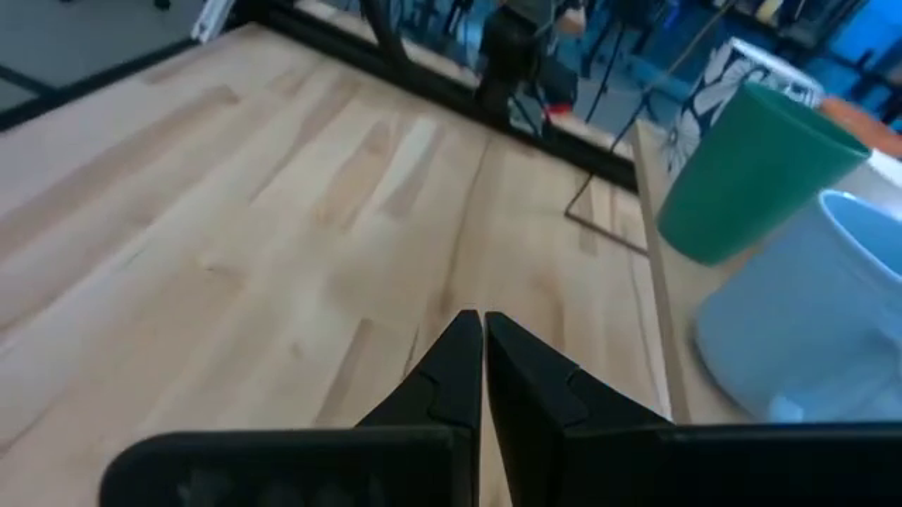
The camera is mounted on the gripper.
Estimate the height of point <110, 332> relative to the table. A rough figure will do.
0 centimetres
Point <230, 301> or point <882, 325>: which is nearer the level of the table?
point <230, 301>
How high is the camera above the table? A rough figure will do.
29 centimetres
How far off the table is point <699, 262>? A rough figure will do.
15 centimetres
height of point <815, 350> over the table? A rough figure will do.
20 centimetres
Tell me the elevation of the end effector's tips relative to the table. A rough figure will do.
21 centimetres
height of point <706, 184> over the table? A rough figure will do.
19 centimetres
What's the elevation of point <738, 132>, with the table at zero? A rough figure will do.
23 centimetres
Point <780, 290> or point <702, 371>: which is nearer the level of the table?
point <702, 371>
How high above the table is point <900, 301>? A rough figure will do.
23 centimetres
